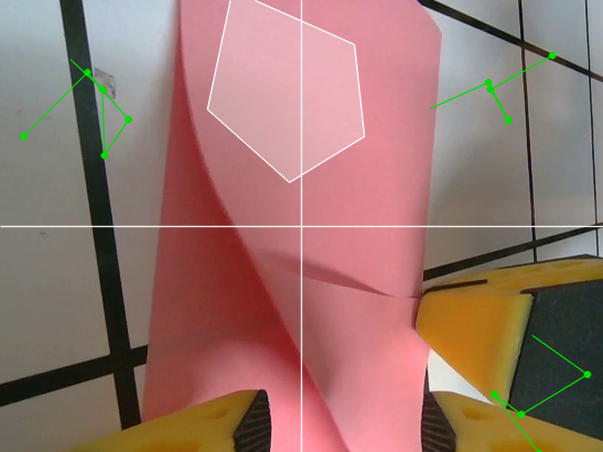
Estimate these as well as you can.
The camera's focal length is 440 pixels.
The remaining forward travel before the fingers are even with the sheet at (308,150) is 0.054 m.
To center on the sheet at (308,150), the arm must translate left.
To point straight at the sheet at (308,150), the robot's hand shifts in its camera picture up.
